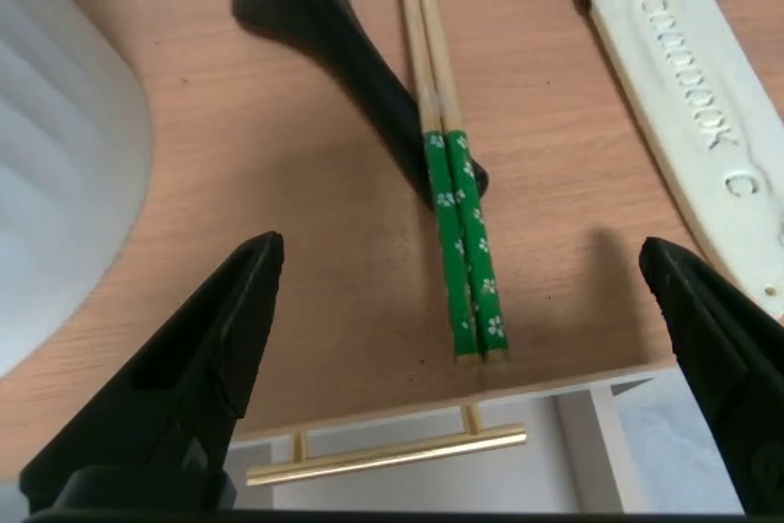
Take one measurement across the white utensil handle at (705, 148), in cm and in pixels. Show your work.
Real size ≈ 4.4 cm
Edges: (661, 171), (776, 113)
Size in pixels = sqrt((776 - 661)^2 + (171 - 113)^2) = 129 px
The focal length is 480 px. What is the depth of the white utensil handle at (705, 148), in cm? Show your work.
Distance from the camera = focal length * real size / size in pixels = 480 * 4.4 / 129 = 16.4 cm
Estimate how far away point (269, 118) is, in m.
0.182
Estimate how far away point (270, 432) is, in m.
0.128
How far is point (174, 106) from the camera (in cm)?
19.0
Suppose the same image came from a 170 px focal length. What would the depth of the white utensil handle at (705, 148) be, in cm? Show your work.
Distance from the camera = focal length * real size / size in pixels = 170 * 4.4 / 129 = 5.8 cm
